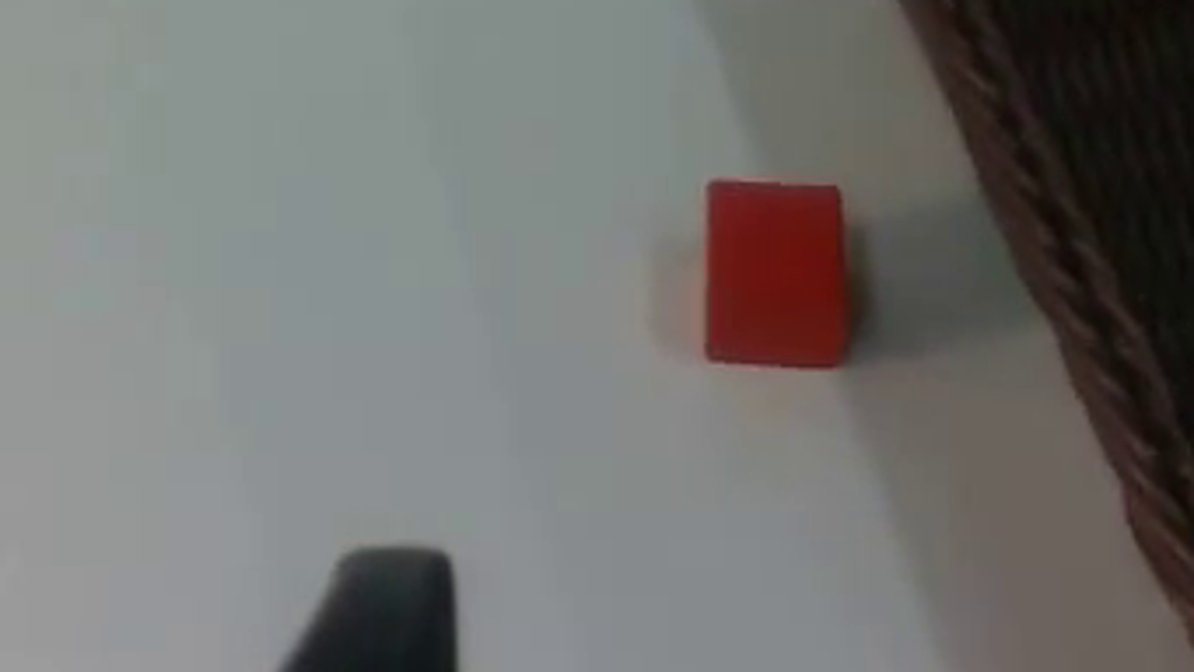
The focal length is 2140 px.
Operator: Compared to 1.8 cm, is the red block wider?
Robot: Yes.
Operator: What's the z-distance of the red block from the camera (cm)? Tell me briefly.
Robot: Looks like 44.5 cm.
